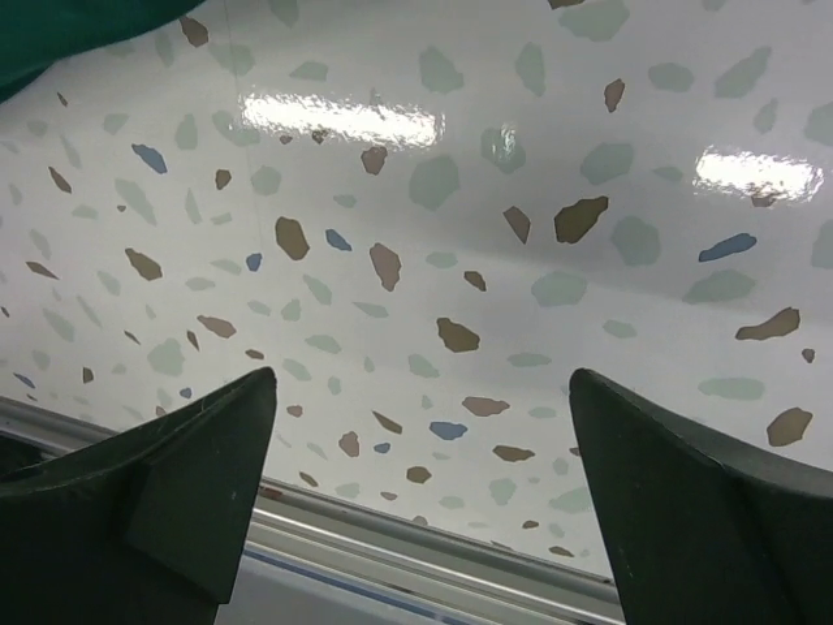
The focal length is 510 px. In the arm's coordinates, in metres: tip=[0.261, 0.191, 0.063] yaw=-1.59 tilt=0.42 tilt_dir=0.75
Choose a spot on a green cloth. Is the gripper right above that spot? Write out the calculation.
Green cloth: pixel (42, 31)
Where the gripper would land: (468, 289)
Offset right in the image: about -0.143 m
Offset up in the image: about 0.085 m
Image right, in the arm's axes = (cos(yaw), sin(yaw)) = (cos(-1.59), sin(-1.59)) = (-0.019, -1.000)
Image up, in the arm's axes = (-sin(yaw), cos(yaw)) = (1.000, -0.019)
Move = offset right * image right + offset up * image up = -0.143 * (-0.019, -1.000) + 0.085 * (1.000, -0.019) = (0.088, 0.141) m
Goal = tip + move = (0.261, 0.191) + (0.088, 0.141) = (0.349, 0.332) m
Distance to move = sqrt(0.088^2 + 0.141^2) = 0.166 m
Lined up (within 0.02 m)? 0.166 >= 0.02, so no
